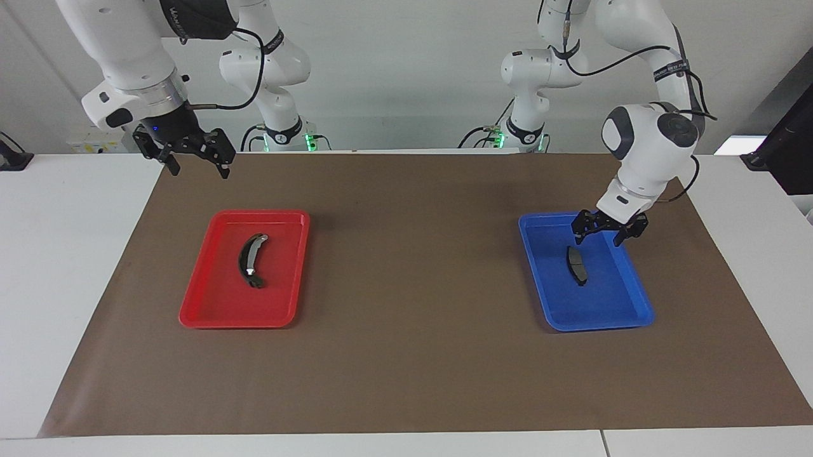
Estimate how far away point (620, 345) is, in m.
0.895
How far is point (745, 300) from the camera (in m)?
0.975
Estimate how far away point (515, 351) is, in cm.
88.4
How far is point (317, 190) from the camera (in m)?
1.150
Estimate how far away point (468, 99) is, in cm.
184.1
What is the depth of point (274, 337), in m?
0.893
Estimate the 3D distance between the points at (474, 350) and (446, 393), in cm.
11.4
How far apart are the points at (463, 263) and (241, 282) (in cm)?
56.2
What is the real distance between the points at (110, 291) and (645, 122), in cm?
122.0
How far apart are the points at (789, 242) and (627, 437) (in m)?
0.791
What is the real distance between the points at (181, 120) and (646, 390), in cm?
103.1
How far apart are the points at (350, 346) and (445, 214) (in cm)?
44.9
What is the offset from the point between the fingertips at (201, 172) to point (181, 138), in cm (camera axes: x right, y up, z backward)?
3.0, 3.8, 11.3
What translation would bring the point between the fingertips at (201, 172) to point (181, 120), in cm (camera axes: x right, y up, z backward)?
4.0, 6.0, 13.2
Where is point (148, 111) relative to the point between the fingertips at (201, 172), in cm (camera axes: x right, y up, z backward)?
2.0, 6.1, 17.5
